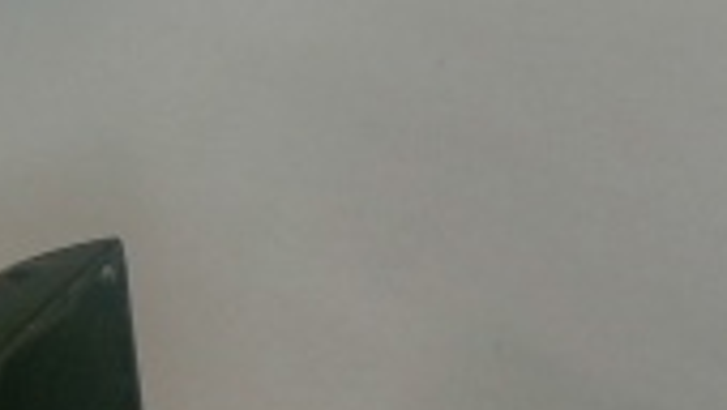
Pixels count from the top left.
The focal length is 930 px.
Depth of the surface at (339, 343) from the viewer? No need to be exact.
0.15 m.

Estimate how far from the lens the surface at (536, 296) is. No need to be exact.
0.15 m.

Between the surface at (198, 61) and the surface at (288, 177), what's the distance? No need to be exact.
0.03 m.

Which is closest to the camera between the surface at (288, 177) and the surface at (117, 326)?
The surface at (117, 326).

The surface at (339, 343) and the surface at (536, 296): distance? No need to be exact.
0.03 m.

Work out how far the surface at (70, 19) is from the camera's viewpoint. No need to be exact.
0.19 m.

Would you say the surface at (198, 61) is behind the surface at (412, 288), depth-wise, from the camera's view?
Yes.

need distance the surface at (412, 288) to the surface at (117, 326)
No need to be exact.
0.07 m.

